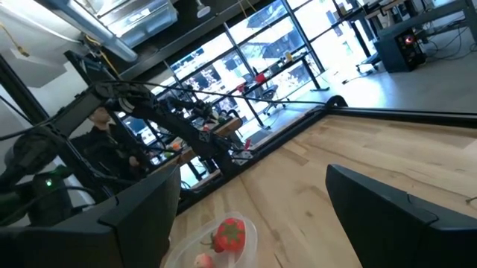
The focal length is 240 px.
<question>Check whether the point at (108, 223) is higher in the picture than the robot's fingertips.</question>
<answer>No.</answer>
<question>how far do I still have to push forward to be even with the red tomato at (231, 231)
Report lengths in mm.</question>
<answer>The forward distance from the fingertips along the gripper's pointing direction to the red tomato at (231, 231) is 228 millimeters.</answer>
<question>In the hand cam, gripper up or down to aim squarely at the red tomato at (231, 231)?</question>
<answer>To aim directly at the red tomato at (231, 231), the end effector must shift, in its own camera frame, down.</answer>
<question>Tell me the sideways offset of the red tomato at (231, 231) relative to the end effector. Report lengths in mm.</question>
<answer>The sideways correction needed to align the end effector with the red tomato at (231, 231) is 22 millimeters left.</answer>
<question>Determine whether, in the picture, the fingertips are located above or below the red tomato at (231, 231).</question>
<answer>The fingertips appear above the red tomato at (231, 231) in the picture.</answer>
